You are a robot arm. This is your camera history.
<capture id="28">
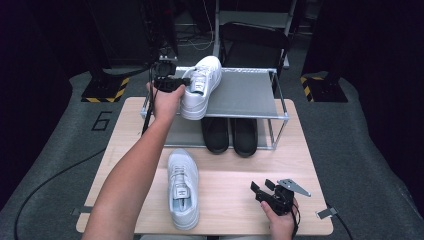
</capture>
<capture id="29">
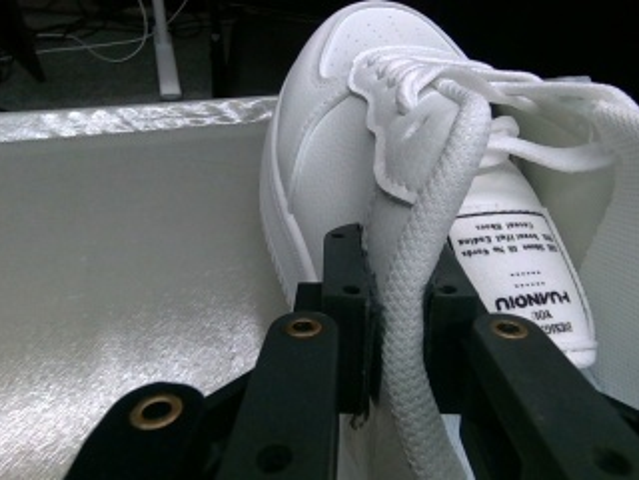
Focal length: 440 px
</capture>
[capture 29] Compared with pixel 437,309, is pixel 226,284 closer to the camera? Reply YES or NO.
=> NO
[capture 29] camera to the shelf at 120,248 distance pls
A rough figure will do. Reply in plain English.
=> 204 mm or so.
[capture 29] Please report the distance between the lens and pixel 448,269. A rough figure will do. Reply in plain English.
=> Roughly 86 mm from the viewpoint.
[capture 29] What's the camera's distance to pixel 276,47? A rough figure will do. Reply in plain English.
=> 1105 mm from the camera.
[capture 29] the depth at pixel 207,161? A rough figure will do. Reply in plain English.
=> Approximately 246 mm.
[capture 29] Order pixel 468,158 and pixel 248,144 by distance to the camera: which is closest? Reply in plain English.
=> Looks like pixel 468,158.
